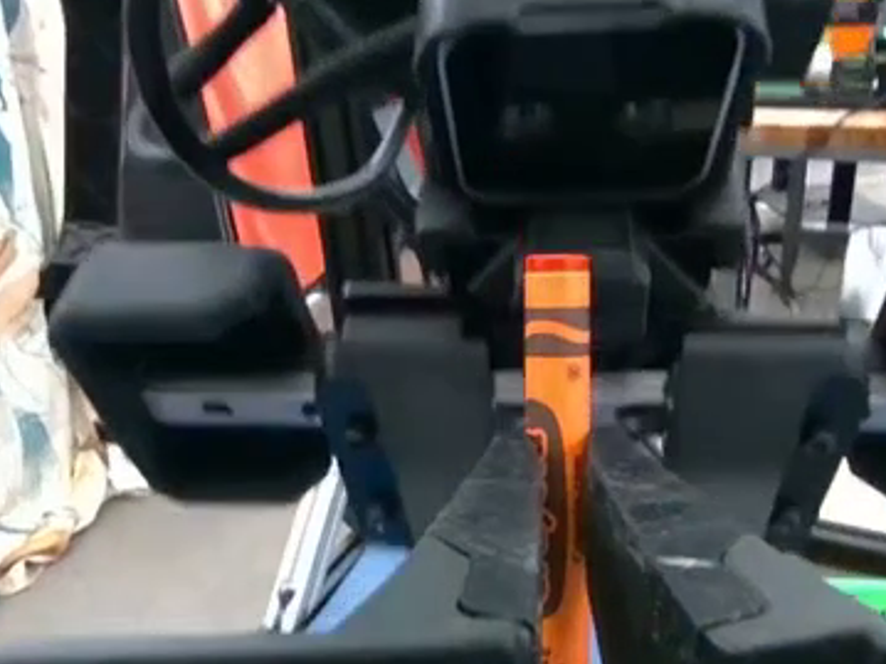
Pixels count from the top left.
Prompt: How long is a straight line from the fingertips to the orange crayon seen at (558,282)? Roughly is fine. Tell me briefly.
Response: The separation between the fingertips and the orange crayon seen at (558,282) measures 1 inch.

